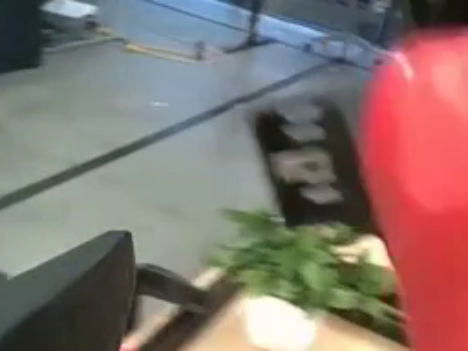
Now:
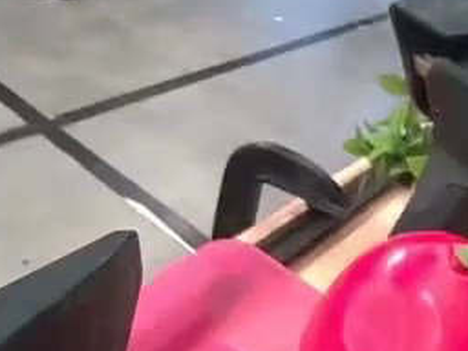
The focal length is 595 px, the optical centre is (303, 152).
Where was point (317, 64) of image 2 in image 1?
[199, 145]
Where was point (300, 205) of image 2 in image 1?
[173, 309]
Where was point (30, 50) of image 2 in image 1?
out of view
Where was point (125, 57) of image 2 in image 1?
[5, 156]
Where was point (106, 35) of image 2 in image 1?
out of view
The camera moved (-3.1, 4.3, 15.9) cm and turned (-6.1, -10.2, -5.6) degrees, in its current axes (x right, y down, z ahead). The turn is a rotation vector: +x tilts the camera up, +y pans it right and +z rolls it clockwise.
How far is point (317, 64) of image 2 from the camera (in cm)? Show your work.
In image 1: (199, 145)
Lens distortion: small
Without the rotation = (199, 145) rotated by (6.1, 10.2, 5.6) degrees = (310, 77)
Disparity in y = 77 - 64 = 13 px
Pixels from centre = 77 - 152 = -75 px
Depth = (focal length × move down - pixels from centre × move ahead) / disparity = (595 × 4.3 - (-75) × 15.9) / 13 = (2558.5 - (-1192.5)) / 13 = 3751 / 13 = 288.5 cm
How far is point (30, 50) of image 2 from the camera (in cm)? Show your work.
In image 1: out of view, so can't triangulate
Depth ≈ 246.9 cm
